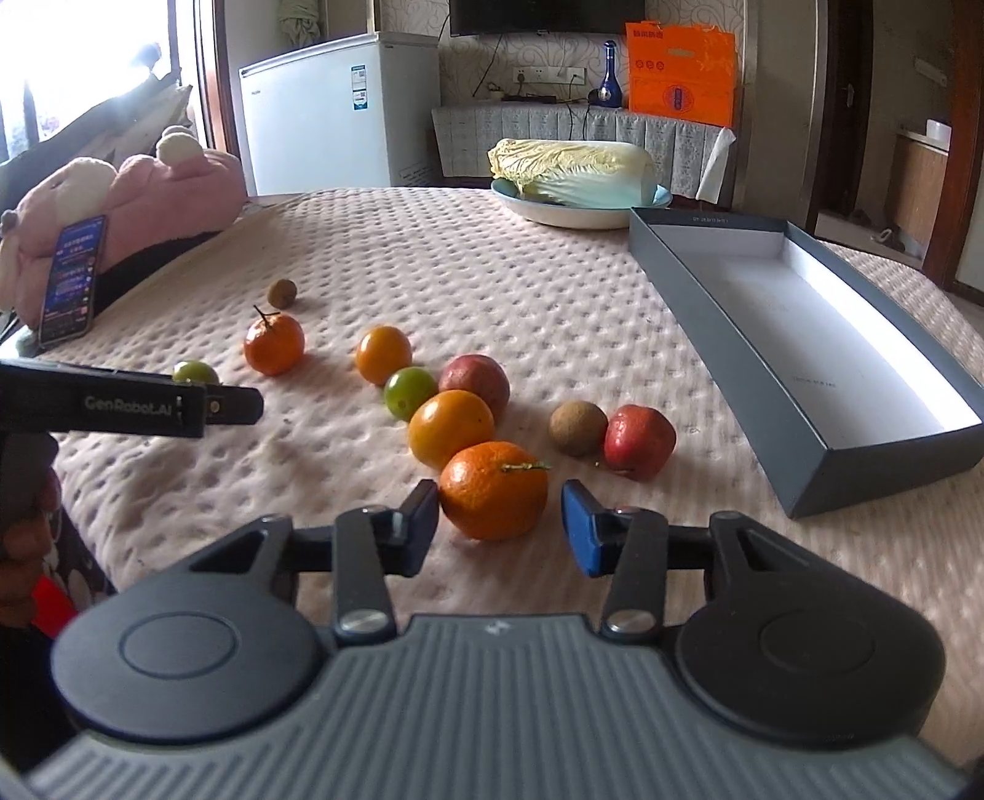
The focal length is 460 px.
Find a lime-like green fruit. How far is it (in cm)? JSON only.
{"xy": [408, 387], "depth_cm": 21.2}
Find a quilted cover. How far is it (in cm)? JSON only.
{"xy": [442, 265], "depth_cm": 38.3}
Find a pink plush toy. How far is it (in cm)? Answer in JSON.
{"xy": [186, 192], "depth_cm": 42.2}
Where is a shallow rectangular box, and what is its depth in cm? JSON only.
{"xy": [852, 407], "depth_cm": 21.2}
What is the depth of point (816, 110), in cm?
141.6
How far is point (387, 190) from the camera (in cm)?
62.1
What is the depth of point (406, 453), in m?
0.21
